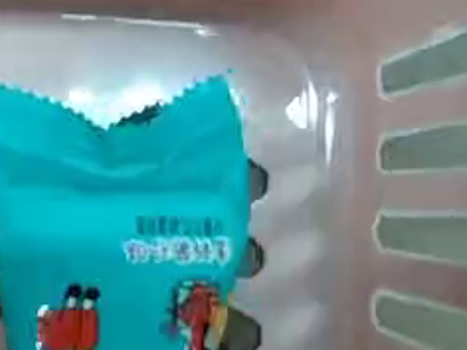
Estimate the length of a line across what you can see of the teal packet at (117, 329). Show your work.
Physical size ≈ 3.7 cm
Edge pixels: (7, 335), (225, 325)
Size in pixels = √((225 - 7)² + (335 - 325)²) = 218 px
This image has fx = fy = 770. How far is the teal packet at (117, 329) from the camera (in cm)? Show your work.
Depth = focal length · physical size / size in pixels = 770 · 3.7 / 218 = 13.1 cm
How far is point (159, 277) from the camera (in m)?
0.13
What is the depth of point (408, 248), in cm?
15.3
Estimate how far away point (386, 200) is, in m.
0.16
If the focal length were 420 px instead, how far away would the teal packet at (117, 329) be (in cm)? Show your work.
Depth = focal length · physical size / size in pixels = 420 · 3.7 / 218 = 7.1 cm
